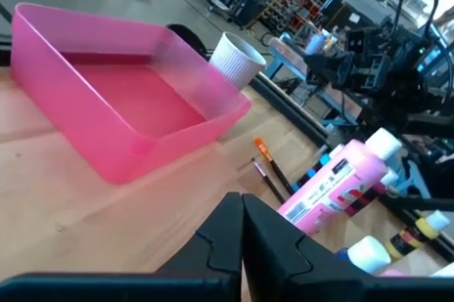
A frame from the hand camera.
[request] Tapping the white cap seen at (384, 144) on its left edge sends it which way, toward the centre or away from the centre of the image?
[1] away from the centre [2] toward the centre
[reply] [1] away from the centre
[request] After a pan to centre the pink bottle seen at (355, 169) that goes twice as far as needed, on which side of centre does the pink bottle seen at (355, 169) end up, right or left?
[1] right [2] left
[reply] [2] left
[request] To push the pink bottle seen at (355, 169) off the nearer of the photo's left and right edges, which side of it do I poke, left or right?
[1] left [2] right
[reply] [1] left
